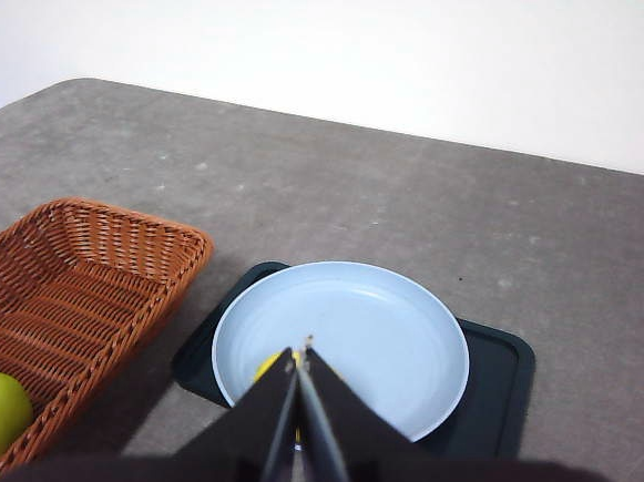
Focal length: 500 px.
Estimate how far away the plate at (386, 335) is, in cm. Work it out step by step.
Actual span ~ 19.8 cm
Edges: (220, 319), (468, 367)
Span in the image = sqrt((468 - 220)**2 + (367 - 319)**2) = 253 px
Depth = focal length * actual span / span in the image = 500 * 19.8 / 253 = 39.1 cm
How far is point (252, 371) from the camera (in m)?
0.401
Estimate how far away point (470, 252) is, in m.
0.526
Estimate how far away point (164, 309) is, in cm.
39.7
